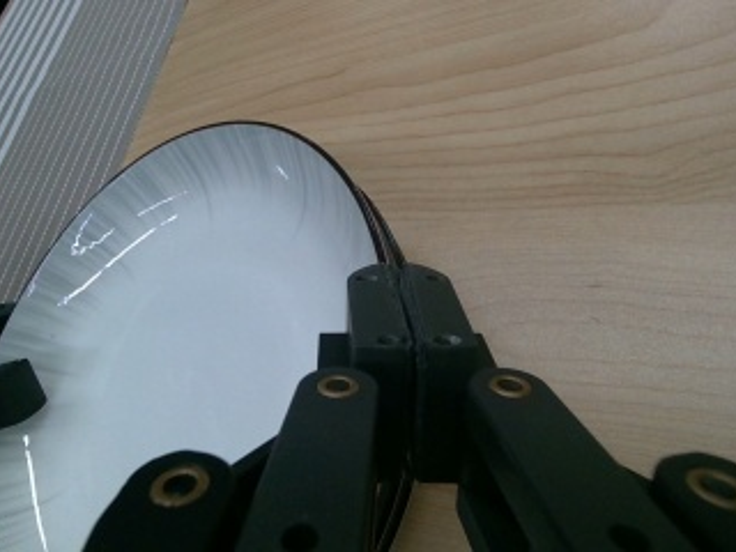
> Checking: how far is the point at (224, 387) from my camera right now?
0.181 m
> How long would a straight line from the point at (152, 111) to the point at (224, 387) be?
0.202 m
> Estimate how far from the lens the point at (152, 111) is.
0.302 m
> What's the difference between how far the point at (31, 150) is and how far the point at (658, 346) is from the camera?
0.215 m
> How much extra distance from the camera does the point at (244, 272) have compared with the point at (330, 408)?
0.121 m
> What's the distance from my viewpoint to the point at (235, 297)?
0.190 m
